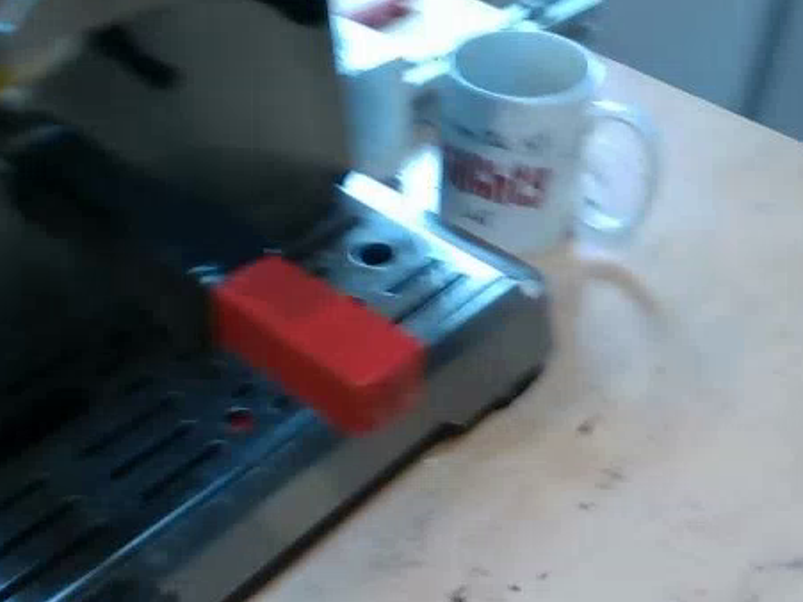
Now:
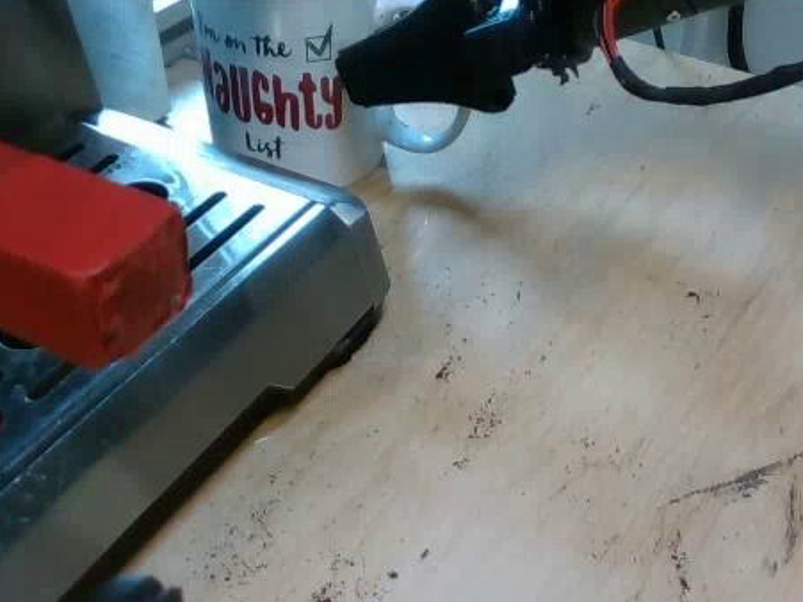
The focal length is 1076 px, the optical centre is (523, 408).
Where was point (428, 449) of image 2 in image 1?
[561, 490]
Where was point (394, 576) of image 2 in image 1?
[516, 589]
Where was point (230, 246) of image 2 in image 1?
[435, 303]
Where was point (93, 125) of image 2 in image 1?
[342, 187]
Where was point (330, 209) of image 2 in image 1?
[518, 283]
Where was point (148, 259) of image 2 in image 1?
[394, 374]
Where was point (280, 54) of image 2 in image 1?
[501, 146]
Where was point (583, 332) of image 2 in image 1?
[710, 410]
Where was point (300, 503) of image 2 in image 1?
[453, 517]
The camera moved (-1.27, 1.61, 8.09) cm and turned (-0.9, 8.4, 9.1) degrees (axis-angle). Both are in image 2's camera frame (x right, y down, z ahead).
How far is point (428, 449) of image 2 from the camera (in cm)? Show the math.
In image 1: (561, 490)
Lens distortion: small
Corrected for the turn = (561, 490) rotated by (0.9, -8.4, -9.1) degrees = (415, 479)
Parallax in y = 479 - 449 = 30 px
Pixels from centre = 479 - 408 = 71 px
Depth = (focal length * move down - pixels from centre * move ahead) / parallax = (1076 * 1.61 - 71 * 8.09) / 30 = (1732.36 - 574.39) / 30 = 1157.97 / 30 = 38.6 cm
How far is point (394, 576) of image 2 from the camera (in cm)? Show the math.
In image 1: (516, 589)
Lens distortion: small
Corrected for the turn = (516, 589) rotated by (0.9, -8.4, -9.1) degrees = (386, 585)
Parallax in y = 585 - 576 = 9 px, too small to triangulate
Estimated depth: about 34.3 cm
